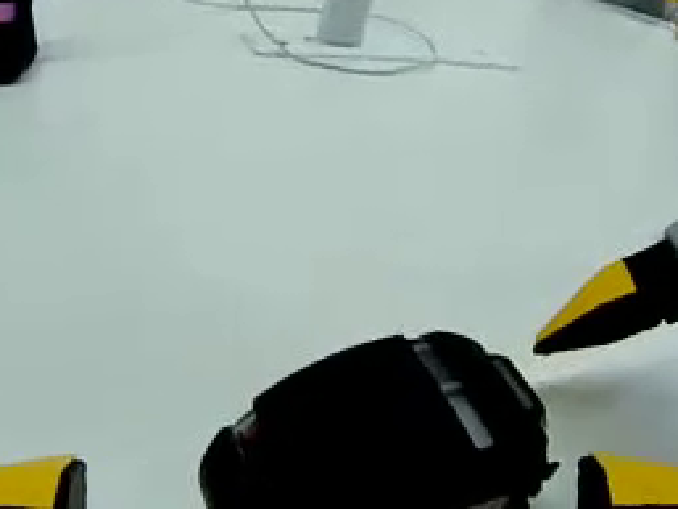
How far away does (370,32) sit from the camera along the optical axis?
582mm

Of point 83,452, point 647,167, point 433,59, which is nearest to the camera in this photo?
point 83,452

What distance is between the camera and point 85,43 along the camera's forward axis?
1.446ft

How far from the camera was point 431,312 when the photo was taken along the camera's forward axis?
26.0 centimetres

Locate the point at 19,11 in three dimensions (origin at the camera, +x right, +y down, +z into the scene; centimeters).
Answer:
(-25.0, -18.3, 35.3)

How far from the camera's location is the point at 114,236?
10.27 inches

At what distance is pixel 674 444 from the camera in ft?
0.702

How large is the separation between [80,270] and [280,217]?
10.9 cm

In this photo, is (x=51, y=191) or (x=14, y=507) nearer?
(x=14, y=507)

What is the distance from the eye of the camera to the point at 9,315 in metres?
0.210

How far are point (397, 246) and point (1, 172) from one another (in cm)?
23.2

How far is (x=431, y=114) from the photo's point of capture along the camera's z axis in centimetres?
43.6

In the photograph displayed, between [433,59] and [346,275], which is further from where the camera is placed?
[433,59]

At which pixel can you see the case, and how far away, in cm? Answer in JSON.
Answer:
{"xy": [375, 476], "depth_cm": 10.2}

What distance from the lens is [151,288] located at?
0.240 meters

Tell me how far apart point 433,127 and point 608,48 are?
0.592 m

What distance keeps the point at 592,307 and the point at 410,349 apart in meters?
0.124

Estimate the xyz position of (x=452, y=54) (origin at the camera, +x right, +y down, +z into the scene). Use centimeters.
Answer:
(12.4, -21.8, 57.5)
